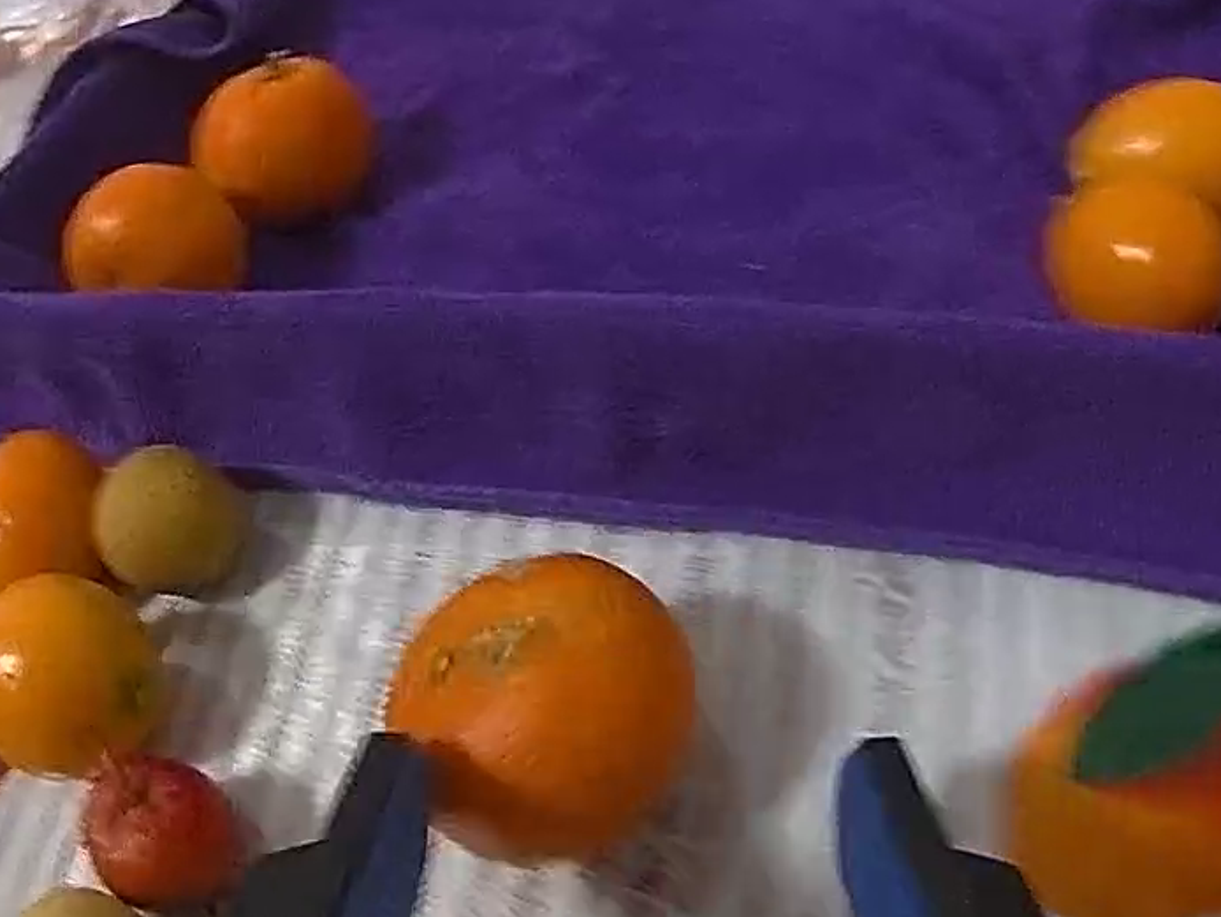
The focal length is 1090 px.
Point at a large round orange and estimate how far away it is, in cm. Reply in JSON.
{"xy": [546, 692], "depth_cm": 11.4}
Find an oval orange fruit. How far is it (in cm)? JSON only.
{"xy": [146, 224], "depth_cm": 20.1}
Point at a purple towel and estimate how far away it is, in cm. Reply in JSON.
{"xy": [694, 240], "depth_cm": 21.3}
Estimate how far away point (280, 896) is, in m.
0.084
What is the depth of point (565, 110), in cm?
25.4
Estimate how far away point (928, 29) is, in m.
0.253
